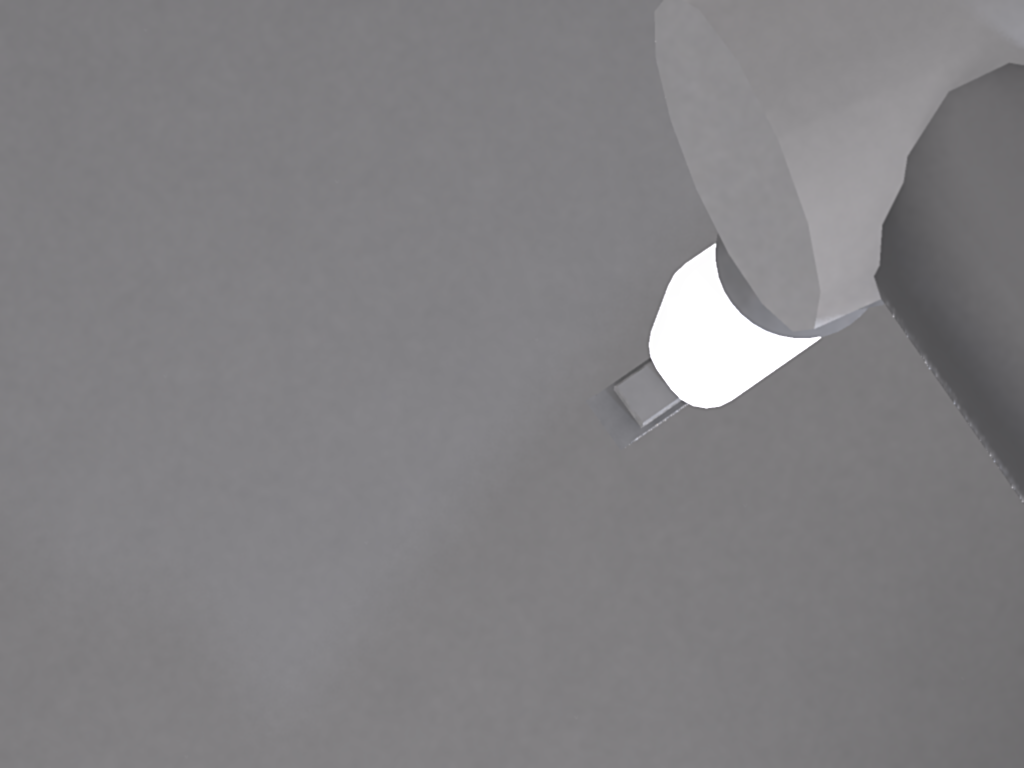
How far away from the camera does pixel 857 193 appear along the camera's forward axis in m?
0.261

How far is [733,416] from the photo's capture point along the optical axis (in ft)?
4.779

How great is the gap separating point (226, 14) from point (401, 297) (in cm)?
31.7

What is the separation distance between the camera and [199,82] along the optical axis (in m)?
1.526

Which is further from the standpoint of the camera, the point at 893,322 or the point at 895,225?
the point at 893,322

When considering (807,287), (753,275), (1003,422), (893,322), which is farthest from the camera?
(893,322)

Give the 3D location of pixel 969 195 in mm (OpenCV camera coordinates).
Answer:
(69, -29, 253)

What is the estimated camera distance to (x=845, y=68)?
0.259m

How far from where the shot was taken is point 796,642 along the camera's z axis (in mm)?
1415

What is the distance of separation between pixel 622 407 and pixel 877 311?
1.054 m

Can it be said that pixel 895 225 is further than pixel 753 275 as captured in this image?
No

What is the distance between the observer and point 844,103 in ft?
0.846

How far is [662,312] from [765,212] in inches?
5.44

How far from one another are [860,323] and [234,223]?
563 mm

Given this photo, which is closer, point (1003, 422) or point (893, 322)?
point (1003, 422)

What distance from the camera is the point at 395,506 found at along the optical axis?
1441 mm

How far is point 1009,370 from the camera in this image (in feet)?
0.807

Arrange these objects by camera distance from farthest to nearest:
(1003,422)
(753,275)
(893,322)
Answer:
(893,322) → (753,275) → (1003,422)

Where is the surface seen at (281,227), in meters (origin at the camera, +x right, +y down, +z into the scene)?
(-0.206, -0.140, 1.496)

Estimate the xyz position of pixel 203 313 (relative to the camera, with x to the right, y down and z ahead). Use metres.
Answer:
(-0.273, -0.062, 1.479)

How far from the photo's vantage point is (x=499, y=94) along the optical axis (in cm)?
152.2

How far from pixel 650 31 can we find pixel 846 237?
1307 millimetres
